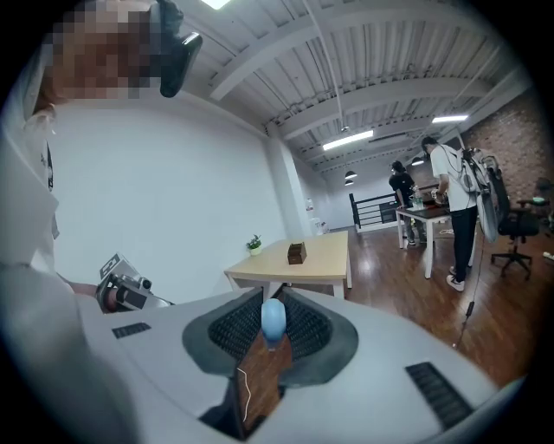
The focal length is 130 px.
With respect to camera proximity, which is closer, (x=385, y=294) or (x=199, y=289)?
(x=199, y=289)

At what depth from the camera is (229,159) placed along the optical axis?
4.676 feet

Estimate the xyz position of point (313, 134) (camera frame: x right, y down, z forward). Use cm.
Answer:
(97.9, -226.1, 292.4)

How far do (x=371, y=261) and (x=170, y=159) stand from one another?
2.849 meters

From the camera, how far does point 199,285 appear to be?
88.6cm

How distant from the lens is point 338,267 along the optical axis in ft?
2.164

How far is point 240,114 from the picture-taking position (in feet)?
5.069

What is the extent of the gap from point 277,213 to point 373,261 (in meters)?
1.763

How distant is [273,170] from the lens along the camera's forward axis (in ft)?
7.439

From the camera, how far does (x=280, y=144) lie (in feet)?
7.271

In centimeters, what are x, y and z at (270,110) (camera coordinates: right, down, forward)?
(-9.2, -199.2, 190.3)

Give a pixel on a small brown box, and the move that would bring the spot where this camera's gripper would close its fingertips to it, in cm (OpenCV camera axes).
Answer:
[298, 252], offset (16.6, 15.9, 79.7)

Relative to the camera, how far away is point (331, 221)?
5.469 metres

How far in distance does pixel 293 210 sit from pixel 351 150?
380.0cm

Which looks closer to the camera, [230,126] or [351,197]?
[230,126]

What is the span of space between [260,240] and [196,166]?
1005 millimetres

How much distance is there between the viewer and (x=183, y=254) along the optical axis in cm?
84.5

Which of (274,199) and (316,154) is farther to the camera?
(316,154)
